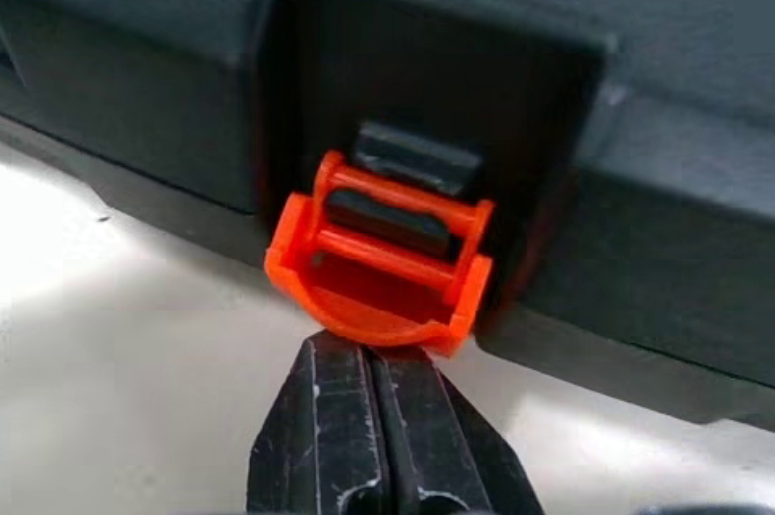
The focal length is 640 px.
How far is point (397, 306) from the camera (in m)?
0.09
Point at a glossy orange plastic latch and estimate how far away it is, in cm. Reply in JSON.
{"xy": [393, 311], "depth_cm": 8.6}
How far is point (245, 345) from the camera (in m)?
0.12
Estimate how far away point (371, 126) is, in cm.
7.4
